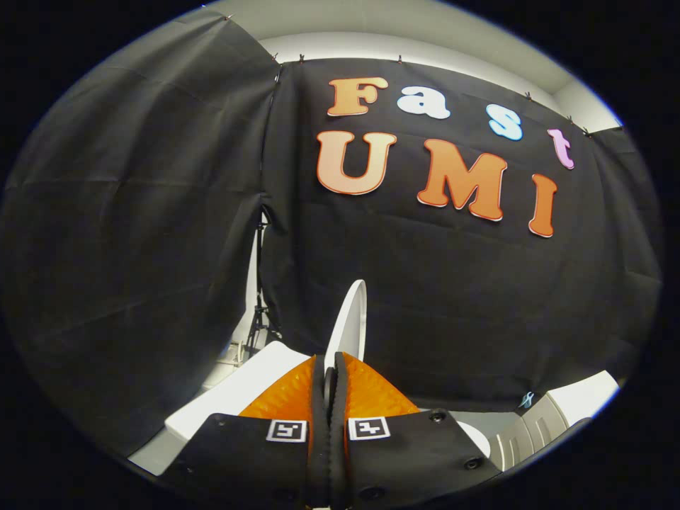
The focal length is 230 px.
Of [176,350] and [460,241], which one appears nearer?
[176,350]

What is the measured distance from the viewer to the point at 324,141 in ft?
3.13

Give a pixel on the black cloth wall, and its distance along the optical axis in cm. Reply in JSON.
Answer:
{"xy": [470, 297], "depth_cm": 87.6}

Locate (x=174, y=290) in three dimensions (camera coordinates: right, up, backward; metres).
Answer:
(-0.549, -0.128, -0.623)

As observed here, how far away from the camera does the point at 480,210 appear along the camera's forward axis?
2.689ft

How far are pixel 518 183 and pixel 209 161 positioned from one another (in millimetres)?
1241

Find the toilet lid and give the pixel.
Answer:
(351,319)

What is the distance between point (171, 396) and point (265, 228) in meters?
0.99

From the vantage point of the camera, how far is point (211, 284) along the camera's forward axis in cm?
81.0

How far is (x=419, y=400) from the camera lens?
976mm

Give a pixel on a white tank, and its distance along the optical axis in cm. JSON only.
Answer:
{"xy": [237, 396], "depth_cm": 27.1}

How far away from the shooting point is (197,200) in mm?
666

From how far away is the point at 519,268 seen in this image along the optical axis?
2.621 ft

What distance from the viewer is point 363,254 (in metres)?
0.98

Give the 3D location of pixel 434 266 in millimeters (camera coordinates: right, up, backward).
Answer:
(391, -52, -905)

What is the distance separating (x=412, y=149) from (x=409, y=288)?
2.238ft

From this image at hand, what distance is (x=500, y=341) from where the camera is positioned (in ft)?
2.79

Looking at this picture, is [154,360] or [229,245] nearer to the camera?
[154,360]

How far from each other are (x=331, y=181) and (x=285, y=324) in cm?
87.5

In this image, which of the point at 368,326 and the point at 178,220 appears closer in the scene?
the point at 178,220
